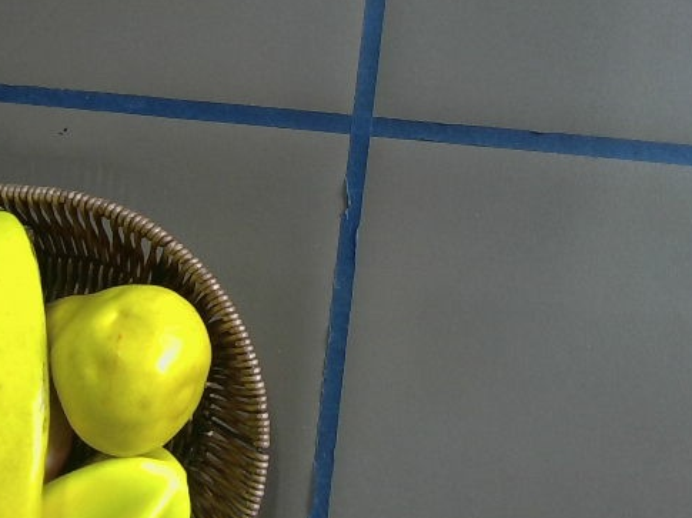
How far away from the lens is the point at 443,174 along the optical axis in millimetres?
337

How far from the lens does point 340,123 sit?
0.339 m

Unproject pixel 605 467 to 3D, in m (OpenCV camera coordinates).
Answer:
(0.131, 0.105, 0.340)

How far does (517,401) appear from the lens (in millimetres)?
341

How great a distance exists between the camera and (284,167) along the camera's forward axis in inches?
13.43

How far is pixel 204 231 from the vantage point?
0.345 meters

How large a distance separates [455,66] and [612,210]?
0.107 m

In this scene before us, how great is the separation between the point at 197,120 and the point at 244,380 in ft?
0.453

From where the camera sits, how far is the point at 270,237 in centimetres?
34.3

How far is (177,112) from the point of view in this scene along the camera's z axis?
0.343 metres

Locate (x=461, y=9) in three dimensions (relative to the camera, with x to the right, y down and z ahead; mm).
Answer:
(58, -127, 333)

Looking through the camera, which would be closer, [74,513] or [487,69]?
[74,513]

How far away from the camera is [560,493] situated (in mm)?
341

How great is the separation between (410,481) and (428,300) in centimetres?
9.4

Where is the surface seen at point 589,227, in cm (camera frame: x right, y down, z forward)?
(12.2, -1.6, 33.4)

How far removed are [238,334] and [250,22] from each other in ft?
0.534

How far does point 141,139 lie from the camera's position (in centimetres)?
34.5

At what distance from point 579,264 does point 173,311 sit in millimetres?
200

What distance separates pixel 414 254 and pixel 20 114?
8.82 inches
